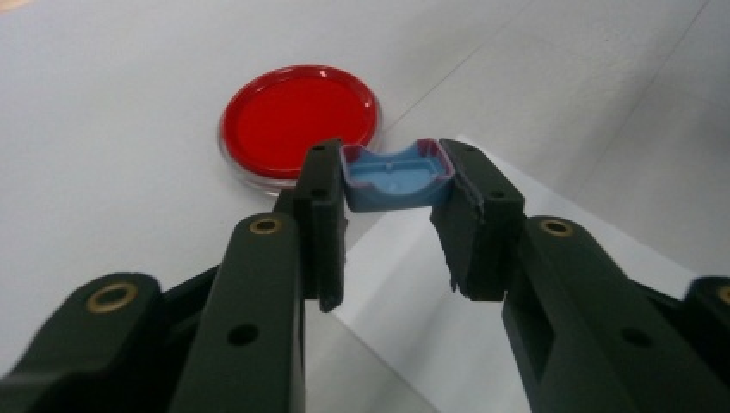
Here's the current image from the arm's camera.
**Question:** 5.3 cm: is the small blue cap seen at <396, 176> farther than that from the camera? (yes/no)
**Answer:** yes

